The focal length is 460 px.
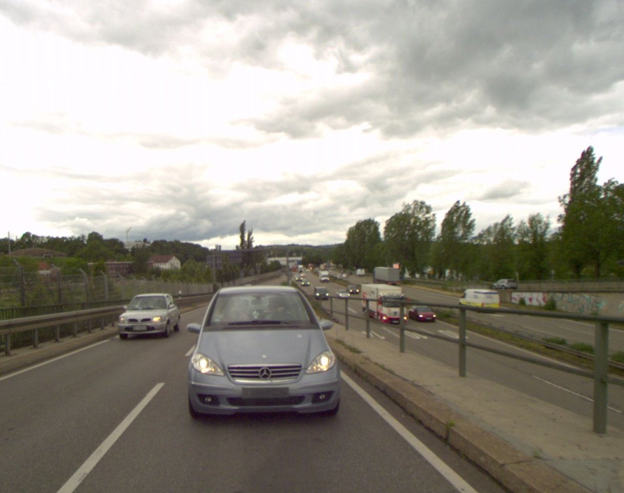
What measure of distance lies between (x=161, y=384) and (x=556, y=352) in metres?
30.2

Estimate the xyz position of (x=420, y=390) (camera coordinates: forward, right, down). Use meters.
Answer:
(6.54, 1.41, 2.01)

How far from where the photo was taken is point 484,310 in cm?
5705

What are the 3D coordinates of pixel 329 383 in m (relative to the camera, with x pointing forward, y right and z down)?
(5.01, 0.14, 1.50)

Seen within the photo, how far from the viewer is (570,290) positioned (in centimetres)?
5486

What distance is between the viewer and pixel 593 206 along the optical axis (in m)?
64.3

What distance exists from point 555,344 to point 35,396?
3248cm

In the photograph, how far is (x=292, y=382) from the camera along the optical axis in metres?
4.91

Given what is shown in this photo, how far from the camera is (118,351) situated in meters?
11.7

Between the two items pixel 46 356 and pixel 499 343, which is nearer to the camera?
pixel 46 356

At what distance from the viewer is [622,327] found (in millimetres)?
44622

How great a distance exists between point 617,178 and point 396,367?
66018 millimetres

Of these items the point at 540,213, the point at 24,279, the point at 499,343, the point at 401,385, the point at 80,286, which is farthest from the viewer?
the point at 540,213

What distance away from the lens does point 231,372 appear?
4849 millimetres

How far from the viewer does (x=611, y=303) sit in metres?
49.2

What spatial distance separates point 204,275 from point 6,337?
48647 mm

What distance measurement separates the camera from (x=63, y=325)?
1182 cm

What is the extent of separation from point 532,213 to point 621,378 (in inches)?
2571

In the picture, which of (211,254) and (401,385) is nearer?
(401,385)

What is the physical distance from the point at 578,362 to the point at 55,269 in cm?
2877

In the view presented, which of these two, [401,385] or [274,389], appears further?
[401,385]

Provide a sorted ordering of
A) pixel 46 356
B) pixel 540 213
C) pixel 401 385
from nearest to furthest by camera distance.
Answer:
pixel 401 385
pixel 46 356
pixel 540 213

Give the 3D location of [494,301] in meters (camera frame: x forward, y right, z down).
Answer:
(53.31, 18.91, 6.16)
